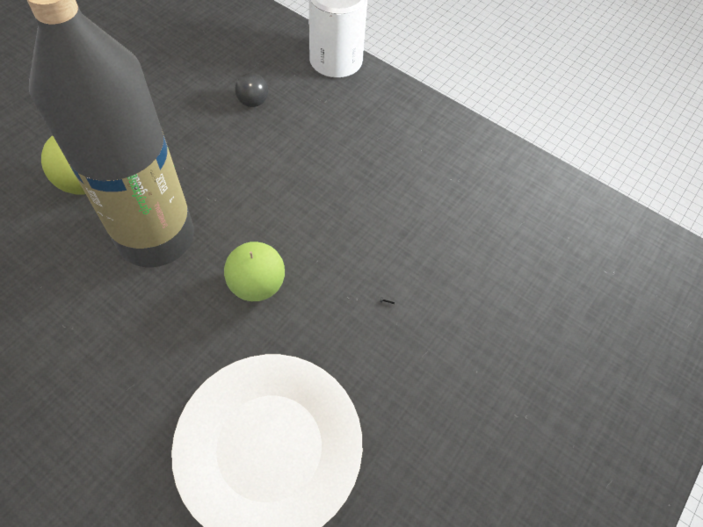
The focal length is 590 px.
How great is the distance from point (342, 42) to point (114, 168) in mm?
377

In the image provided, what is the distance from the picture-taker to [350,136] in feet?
2.513

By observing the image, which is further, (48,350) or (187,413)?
(48,350)

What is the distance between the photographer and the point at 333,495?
20.92 inches

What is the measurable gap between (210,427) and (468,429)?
0.251 metres

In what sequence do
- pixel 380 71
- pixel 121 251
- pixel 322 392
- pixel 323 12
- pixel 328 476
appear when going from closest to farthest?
pixel 328 476 < pixel 322 392 < pixel 121 251 < pixel 323 12 < pixel 380 71

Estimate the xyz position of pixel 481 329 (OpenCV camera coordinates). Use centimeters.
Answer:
(14.0, 7.2, 63.7)

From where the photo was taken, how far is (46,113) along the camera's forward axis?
46.0cm

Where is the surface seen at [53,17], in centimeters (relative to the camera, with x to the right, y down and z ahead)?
(-20.8, -17.1, 41.1)

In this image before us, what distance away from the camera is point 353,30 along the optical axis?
75.4 cm

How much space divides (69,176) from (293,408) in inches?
13.95

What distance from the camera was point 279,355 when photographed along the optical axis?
593 millimetres

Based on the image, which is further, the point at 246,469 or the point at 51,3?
the point at 246,469

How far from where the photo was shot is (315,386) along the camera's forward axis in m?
0.584

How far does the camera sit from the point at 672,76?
1.958 metres

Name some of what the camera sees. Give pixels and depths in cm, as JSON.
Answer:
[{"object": "plate", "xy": [267, 445], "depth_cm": 56.1}, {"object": "bottle", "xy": [109, 133], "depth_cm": 47.7}, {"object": "ball", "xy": [251, 90], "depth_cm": 74.9}]

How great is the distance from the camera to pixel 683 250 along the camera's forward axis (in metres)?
0.701

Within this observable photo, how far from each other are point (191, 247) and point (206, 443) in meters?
0.225
